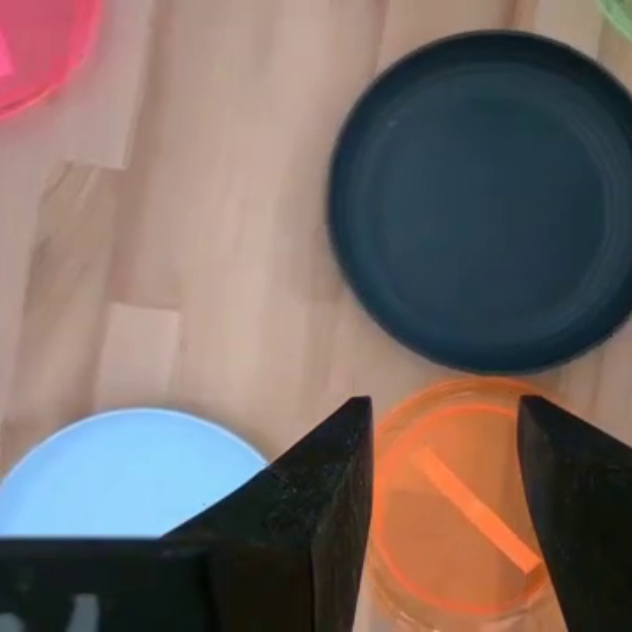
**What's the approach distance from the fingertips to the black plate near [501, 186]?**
25.3 centimetres

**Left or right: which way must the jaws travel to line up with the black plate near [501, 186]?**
right

